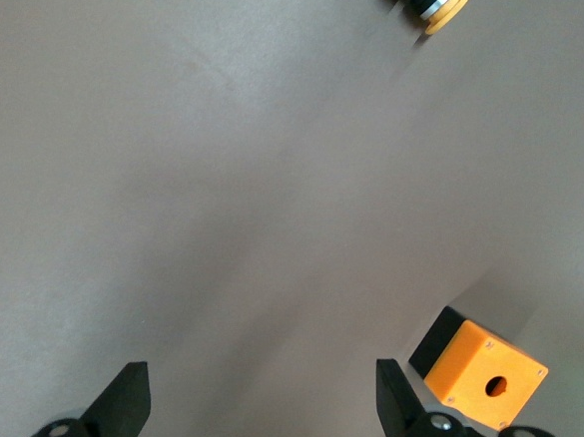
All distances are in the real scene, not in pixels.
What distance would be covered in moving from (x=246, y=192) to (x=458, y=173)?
190mm

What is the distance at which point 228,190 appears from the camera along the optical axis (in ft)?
1.029

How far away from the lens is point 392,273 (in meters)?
0.358

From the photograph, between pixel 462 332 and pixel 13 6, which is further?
pixel 462 332

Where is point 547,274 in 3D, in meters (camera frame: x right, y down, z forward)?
(0.260, 0.057, 0.391)

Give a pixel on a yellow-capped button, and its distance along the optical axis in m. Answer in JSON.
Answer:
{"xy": [435, 1], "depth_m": 0.284}

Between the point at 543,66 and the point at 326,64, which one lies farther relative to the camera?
the point at 543,66

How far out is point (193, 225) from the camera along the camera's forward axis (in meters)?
0.315

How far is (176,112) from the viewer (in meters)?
0.293

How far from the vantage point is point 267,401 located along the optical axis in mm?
364

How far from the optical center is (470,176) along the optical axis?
35.0 centimetres

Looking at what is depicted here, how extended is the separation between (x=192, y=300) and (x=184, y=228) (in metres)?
0.064

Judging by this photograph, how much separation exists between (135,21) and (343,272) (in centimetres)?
25.8

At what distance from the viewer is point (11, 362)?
312 mm

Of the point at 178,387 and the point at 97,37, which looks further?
the point at 178,387

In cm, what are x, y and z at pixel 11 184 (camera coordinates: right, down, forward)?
(-20.9, -2.6, 28.3)

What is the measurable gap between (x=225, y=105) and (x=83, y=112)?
0.340 ft

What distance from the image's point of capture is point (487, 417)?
0.337 meters
